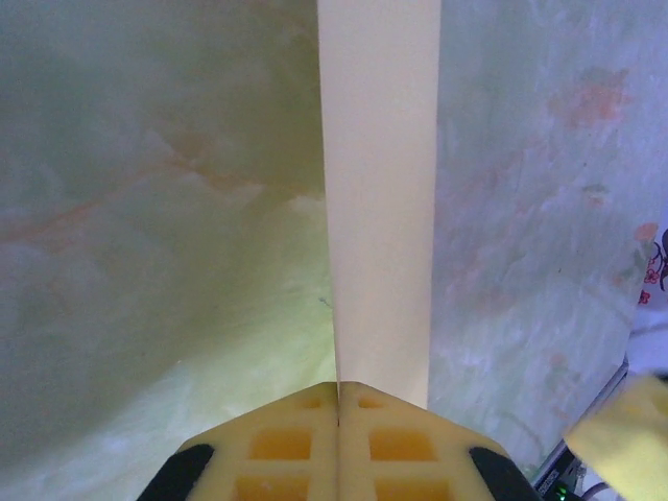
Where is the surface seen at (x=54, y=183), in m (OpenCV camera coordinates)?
(-0.051, -0.012, 0.073)

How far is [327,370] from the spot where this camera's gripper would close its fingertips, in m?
0.043

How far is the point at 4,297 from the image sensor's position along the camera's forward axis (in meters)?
0.072

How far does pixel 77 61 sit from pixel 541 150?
8.35 inches

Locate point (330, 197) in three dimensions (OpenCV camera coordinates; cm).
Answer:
(-0.1, -1.5, 12.0)

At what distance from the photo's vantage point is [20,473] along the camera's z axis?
0.263 ft

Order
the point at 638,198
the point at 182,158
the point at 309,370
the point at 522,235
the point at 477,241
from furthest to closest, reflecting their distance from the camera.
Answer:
the point at 638,198, the point at 522,235, the point at 477,241, the point at 309,370, the point at 182,158

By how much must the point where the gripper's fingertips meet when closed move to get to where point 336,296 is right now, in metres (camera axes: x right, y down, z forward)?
(0.000, -0.015, 0.036)

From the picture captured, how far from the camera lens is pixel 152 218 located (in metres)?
0.087

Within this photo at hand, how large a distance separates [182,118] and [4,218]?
0.037 metres

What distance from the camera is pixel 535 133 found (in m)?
0.205

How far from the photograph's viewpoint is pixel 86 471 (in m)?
0.089

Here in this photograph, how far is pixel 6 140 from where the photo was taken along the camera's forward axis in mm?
68

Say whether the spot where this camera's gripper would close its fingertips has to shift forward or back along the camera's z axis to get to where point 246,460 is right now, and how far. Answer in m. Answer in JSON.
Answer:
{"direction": "back", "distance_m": 0.034}

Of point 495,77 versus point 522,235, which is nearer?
point 495,77

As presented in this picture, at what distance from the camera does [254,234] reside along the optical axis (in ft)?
0.345

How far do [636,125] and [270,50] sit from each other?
0.359 meters

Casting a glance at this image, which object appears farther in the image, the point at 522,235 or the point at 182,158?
the point at 522,235

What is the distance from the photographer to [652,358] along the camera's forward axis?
22.52 inches

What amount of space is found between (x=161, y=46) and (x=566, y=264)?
0.959 feet

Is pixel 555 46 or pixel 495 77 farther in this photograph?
pixel 555 46

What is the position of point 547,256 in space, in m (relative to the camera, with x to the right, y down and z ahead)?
(0.135, 0.004, 0.258)

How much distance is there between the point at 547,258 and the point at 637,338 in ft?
1.503

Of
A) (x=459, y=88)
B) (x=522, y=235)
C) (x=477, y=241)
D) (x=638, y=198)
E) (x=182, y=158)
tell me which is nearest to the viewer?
(x=182, y=158)

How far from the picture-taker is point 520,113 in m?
0.190

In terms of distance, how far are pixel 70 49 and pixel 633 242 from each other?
509mm

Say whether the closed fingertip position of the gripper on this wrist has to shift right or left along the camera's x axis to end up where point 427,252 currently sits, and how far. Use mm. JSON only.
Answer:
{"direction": "right", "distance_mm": 36}
